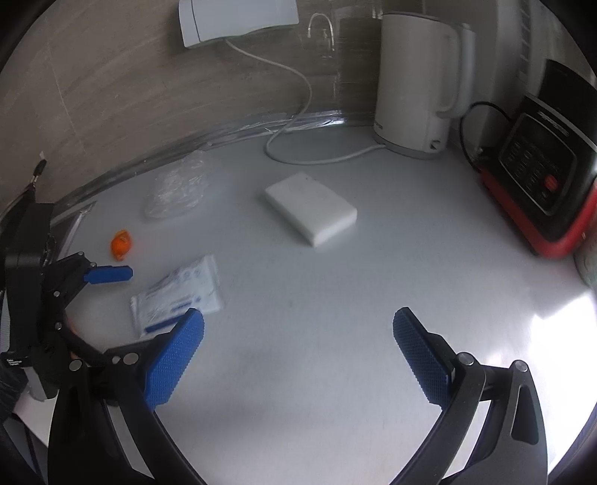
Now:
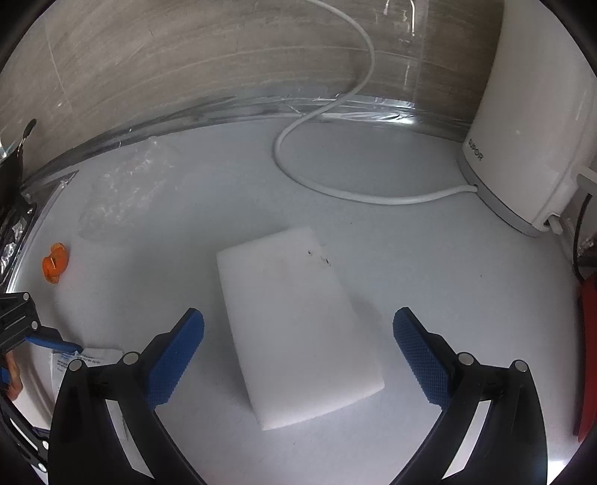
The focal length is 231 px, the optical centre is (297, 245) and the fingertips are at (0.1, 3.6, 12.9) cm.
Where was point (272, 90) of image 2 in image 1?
[252, 120]
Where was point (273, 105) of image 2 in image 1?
[254, 129]
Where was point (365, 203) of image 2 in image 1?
[325, 163]
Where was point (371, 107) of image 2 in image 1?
[314, 119]
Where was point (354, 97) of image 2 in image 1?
[303, 115]
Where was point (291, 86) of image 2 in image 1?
[264, 115]
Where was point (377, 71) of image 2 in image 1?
[314, 95]
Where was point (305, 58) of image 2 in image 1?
[270, 97]
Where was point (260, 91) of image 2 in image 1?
[244, 122]
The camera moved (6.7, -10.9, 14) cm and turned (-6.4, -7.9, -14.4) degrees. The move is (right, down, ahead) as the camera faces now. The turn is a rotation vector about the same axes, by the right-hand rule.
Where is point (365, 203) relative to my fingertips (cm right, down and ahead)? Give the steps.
Match in image 1: (325, 163)
Lens distortion: too large to triangulate
Depth ≈ 17.2 cm
Right of the camera ≈ 5.3 cm
Down from the camera ≈ -3.3 cm
Offset = (right, down, depth) - fingertips = (5.3, -3.3, 17.2) - (0.1, 3.6, 12.9) = (5.2, -6.9, 4.3) cm
Between the fingers? no
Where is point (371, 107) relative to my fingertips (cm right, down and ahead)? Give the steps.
Match in image 1: (314, 119)
Lens distortion: too large to triangulate
Depth ≈ 23.8 cm
Right of the camera ≈ 9.1 cm
Down from the camera ≈ -17.1 cm
Offset = (right, down, depth) - fingertips = (9.1, -17.1, 23.8) - (0.1, 3.6, 12.9) = (9.0, -20.7, 10.9) cm
Between the fingers? no
